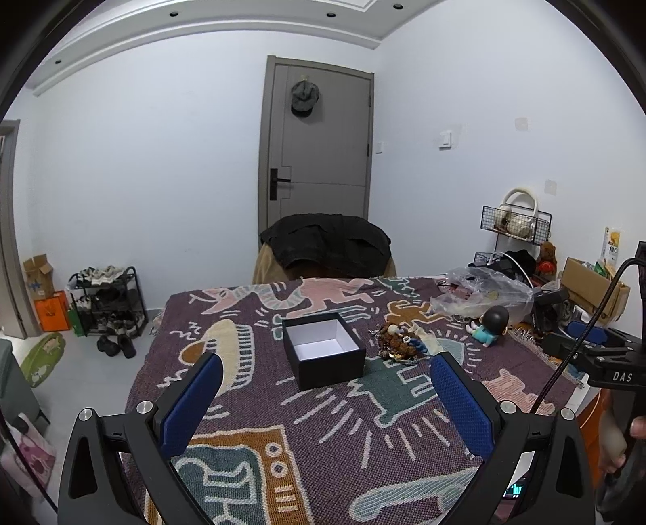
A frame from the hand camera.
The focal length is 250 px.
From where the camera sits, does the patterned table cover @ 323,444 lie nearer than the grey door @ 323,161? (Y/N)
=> Y
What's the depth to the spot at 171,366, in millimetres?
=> 348mm
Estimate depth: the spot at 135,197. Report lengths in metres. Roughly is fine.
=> 1.35m
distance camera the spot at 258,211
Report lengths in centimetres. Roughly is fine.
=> 172cm
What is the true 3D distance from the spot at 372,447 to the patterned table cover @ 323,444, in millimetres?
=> 61mm
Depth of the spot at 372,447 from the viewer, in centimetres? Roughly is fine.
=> 25cm
